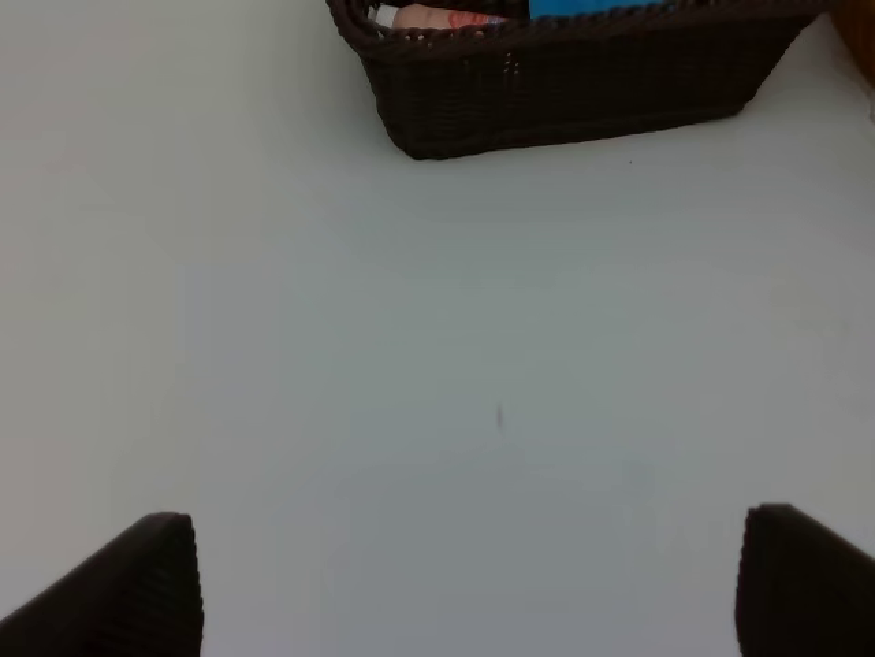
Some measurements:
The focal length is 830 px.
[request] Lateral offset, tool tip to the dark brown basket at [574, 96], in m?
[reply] 0.057m right
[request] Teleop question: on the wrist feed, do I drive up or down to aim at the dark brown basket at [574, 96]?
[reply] Up
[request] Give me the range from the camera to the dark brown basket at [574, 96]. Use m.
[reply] 0.374m
